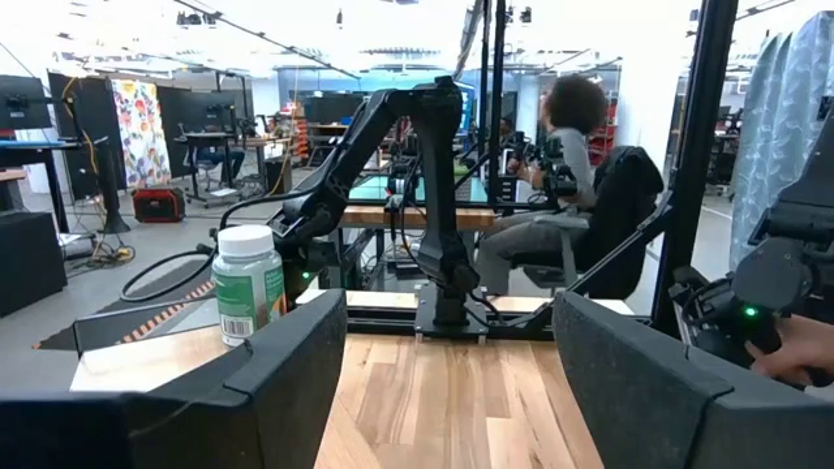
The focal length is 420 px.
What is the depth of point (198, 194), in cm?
538.6
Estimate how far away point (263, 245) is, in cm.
40.3
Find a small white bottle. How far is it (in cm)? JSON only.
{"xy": [248, 272], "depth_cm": 39.8}
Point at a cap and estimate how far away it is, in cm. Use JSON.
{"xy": [244, 240], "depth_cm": 39.4}
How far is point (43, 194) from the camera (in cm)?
362.7
